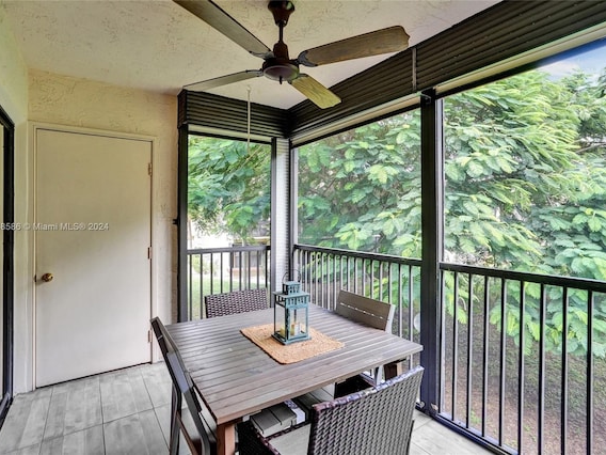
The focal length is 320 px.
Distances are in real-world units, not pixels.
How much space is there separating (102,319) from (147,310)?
0.36m

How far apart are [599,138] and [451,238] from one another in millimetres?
1281

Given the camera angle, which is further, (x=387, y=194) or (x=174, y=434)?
(x=387, y=194)

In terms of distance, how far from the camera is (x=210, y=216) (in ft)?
11.5

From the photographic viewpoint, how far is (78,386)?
2756mm

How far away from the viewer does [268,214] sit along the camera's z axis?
380cm

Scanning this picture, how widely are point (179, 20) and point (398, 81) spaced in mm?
1508

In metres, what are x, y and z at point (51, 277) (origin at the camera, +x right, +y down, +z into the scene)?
(-2.09, 0.41, 2.77)

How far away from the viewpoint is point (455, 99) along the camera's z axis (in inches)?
128

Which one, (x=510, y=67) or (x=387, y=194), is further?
(x=387, y=194)

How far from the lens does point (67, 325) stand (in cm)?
284

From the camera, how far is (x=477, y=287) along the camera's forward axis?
3253 mm

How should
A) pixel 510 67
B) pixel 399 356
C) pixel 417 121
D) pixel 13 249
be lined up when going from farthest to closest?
pixel 417 121
pixel 13 249
pixel 510 67
pixel 399 356

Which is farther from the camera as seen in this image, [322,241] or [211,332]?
[322,241]

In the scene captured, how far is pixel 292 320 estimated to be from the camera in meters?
1.72

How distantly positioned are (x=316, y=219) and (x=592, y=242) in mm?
2593

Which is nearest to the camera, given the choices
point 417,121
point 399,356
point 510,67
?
point 399,356

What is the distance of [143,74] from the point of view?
2746mm

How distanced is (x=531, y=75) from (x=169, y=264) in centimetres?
375

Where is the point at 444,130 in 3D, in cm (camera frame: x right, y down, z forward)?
(99, -67, 223)

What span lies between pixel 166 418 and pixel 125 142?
92.4 inches

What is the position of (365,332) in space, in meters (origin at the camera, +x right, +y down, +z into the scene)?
(0.36, 0.60, 1.82)

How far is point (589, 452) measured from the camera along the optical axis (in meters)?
1.56
